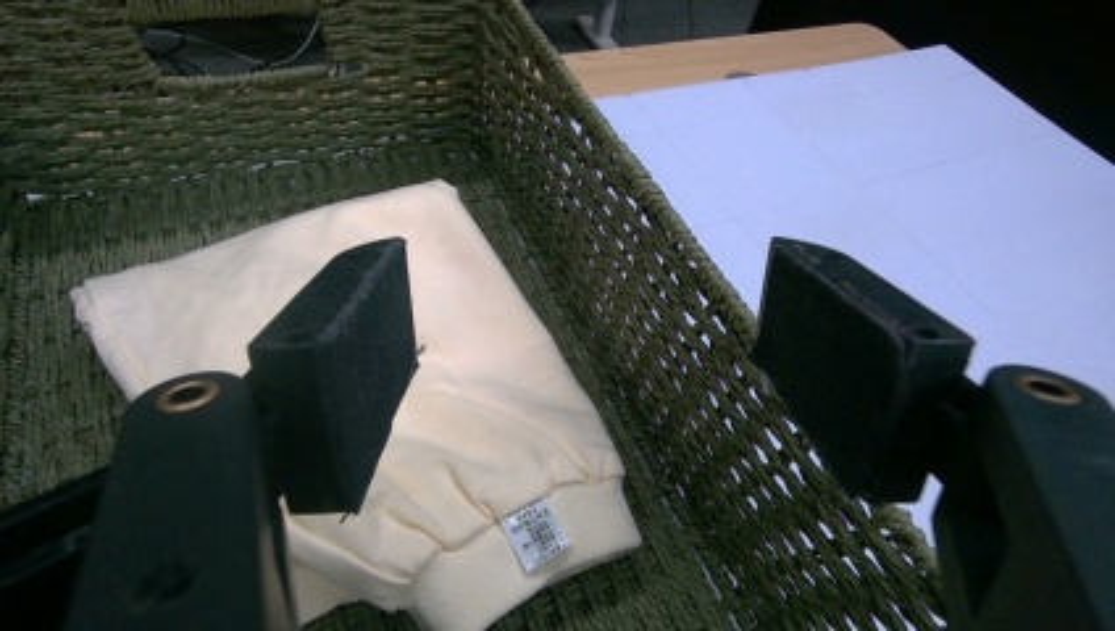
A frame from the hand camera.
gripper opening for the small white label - 0.019m.
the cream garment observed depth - 0.221m.
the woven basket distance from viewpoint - 0.313m.
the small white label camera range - 0.205m.
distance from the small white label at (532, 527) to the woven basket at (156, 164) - 0.287m.
